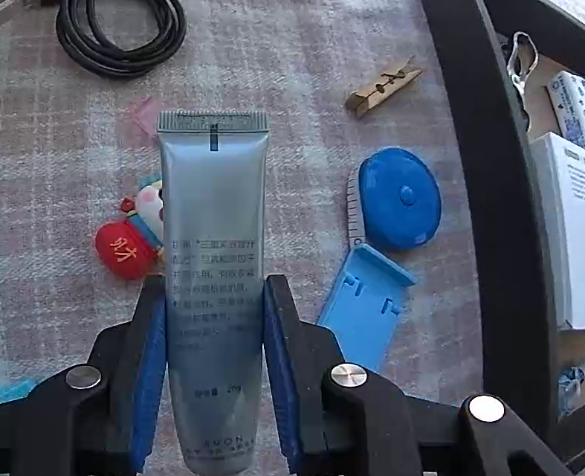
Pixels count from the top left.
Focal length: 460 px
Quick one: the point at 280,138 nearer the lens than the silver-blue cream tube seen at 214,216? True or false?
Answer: False.
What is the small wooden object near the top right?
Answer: It is a wooden clothespin.
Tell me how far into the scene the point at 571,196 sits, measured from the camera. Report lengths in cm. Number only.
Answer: 24.3
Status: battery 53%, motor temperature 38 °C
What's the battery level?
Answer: 53%
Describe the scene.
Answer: A gripper's dark fingers are on either side of a pale grey-blue squeeze tube, above a greyish cloth-like surface. Around it lie a coiled black cable, a wooden clothespin, a blue round object with a blue plastic piece, and a small red and white toy-like item. A dark-edged box holding a few items is on the right.
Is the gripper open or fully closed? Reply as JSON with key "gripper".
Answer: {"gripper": "open"}
